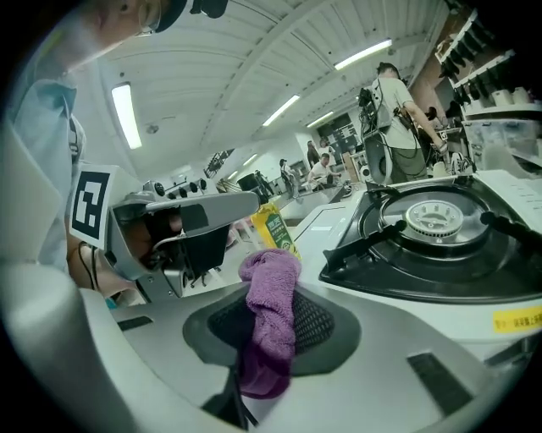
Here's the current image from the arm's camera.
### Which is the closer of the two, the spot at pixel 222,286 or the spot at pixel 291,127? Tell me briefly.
Pretty sure it's the spot at pixel 222,286.

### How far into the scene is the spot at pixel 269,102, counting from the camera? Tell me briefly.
About 9.0 feet.

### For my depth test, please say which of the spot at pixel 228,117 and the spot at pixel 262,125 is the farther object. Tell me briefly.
The spot at pixel 262,125 is more distant.

